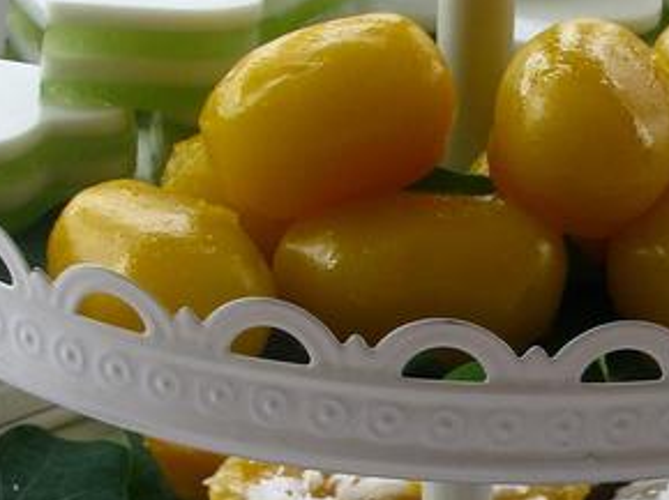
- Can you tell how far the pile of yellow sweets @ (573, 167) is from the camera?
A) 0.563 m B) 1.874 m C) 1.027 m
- A
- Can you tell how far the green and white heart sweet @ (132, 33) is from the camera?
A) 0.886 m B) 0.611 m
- B
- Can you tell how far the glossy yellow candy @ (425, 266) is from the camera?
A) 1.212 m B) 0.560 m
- B
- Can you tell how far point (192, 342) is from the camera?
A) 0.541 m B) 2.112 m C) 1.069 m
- A
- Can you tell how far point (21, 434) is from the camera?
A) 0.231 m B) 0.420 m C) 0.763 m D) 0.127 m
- C
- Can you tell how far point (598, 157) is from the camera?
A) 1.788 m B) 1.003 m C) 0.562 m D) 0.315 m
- C
